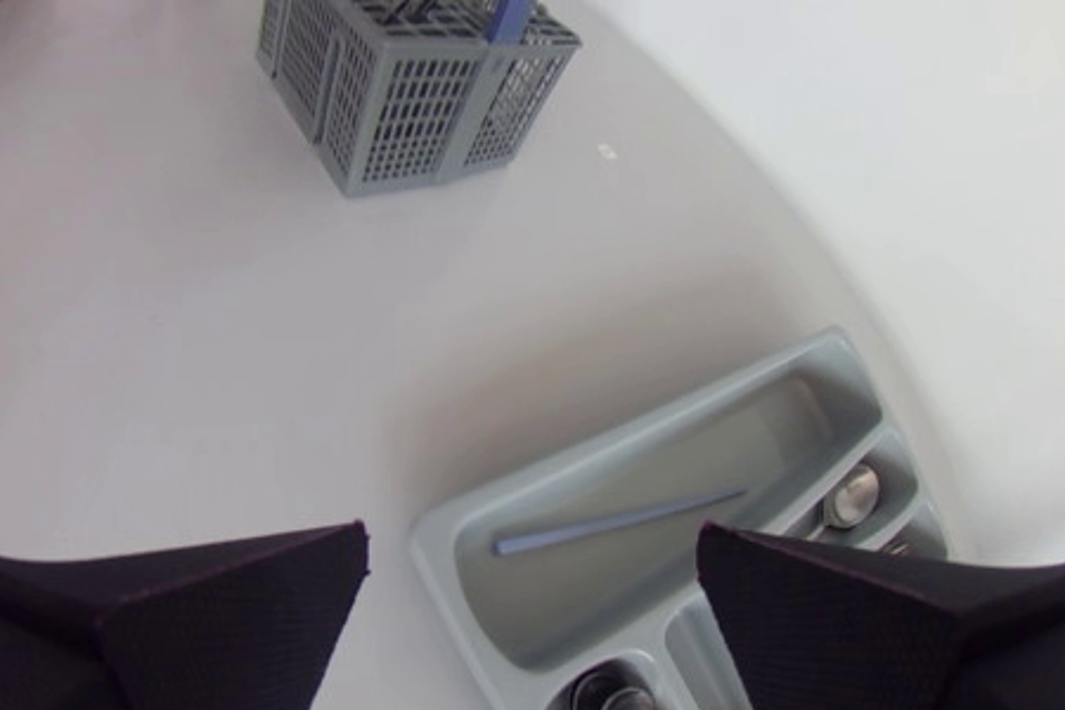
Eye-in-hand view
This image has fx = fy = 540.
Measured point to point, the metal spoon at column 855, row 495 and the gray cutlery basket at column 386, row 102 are 412 millimeters apart.
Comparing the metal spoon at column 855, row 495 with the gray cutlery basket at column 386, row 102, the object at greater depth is the metal spoon.
